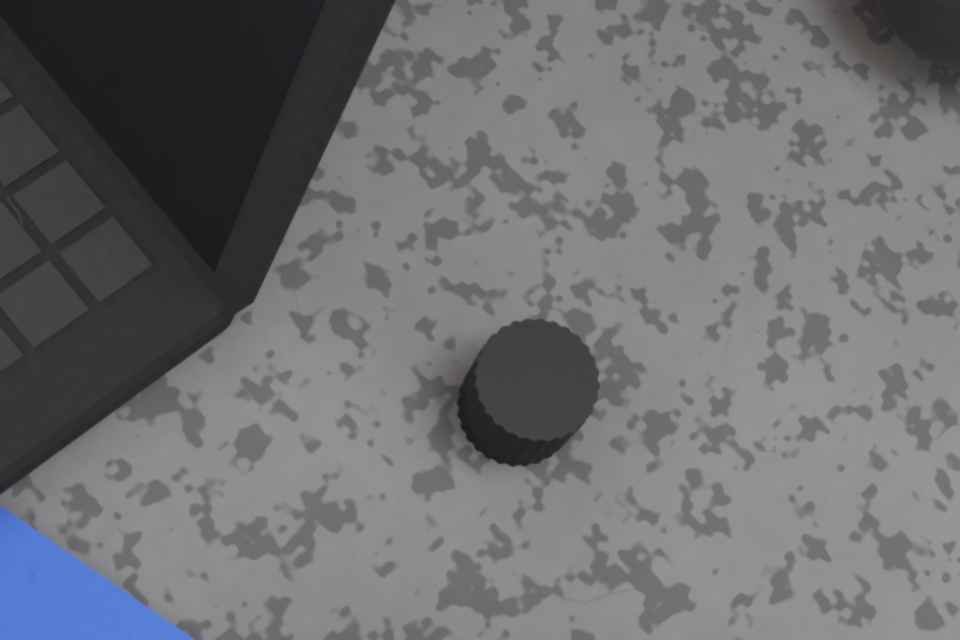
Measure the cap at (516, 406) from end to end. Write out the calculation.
Physical span ~ 3.9 cm
Edges: (482, 452), (572, 333)
Apparent span = sqrt((572 - 482)**2 + (452 - 333)**2) = 149 px
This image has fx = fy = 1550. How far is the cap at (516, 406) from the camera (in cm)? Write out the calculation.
Distance = focal length * physical span / apparent span = 1550 * 3.9 / 149 = 40.6 cm
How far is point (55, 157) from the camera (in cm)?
38.8
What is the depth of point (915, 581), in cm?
40.7
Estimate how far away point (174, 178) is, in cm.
36.6
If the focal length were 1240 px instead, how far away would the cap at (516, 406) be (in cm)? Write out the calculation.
Distance = focal length * physical span / apparent span = 1240 * 3.9 / 149 = 32.5 cm
